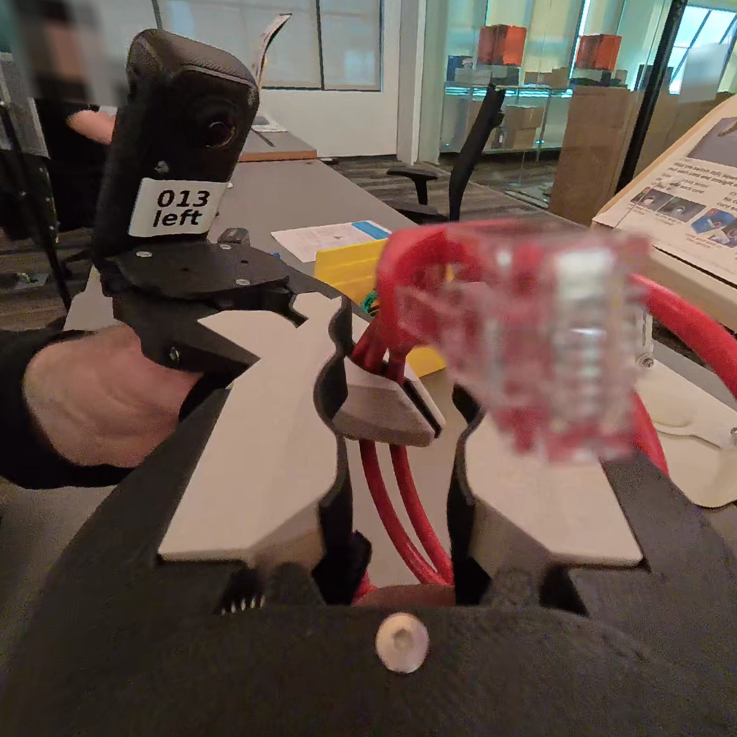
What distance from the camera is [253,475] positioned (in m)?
0.077

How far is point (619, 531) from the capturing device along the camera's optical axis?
0.064 m

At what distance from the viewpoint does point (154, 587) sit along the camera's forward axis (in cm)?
6.2

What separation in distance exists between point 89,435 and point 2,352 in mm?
79

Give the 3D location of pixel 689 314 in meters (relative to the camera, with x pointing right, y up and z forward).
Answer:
(0.070, 0.012, 0.088)

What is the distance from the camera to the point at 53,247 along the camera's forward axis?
1.965m

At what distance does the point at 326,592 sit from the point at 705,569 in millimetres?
237

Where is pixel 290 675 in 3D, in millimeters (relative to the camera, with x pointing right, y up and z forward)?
(-8, -33, 49)

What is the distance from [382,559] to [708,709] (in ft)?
1.032

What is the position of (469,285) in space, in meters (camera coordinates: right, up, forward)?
(0.020, 0.017, 0.082)

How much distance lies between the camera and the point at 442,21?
175.07 inches

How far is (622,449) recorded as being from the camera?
70mm

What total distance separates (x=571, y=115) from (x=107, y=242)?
387.4 cm

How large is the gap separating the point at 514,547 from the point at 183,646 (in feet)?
0.148

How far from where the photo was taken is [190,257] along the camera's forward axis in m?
0.197

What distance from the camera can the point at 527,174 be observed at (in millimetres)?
4716

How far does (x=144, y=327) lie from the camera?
158 millimetres
